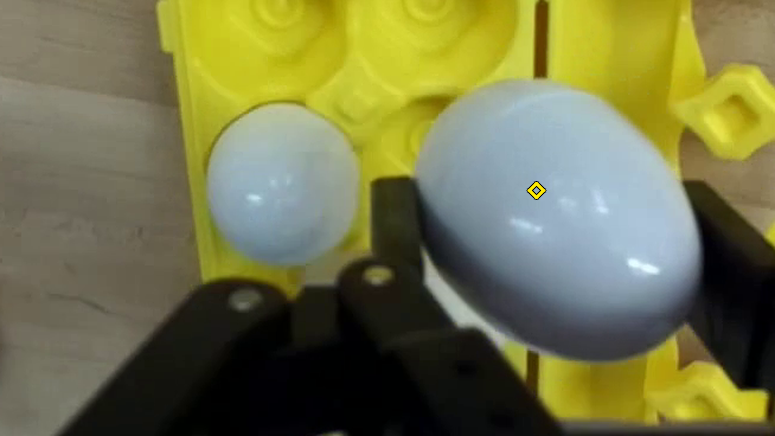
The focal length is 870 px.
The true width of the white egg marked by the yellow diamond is 5.5 centimetres.
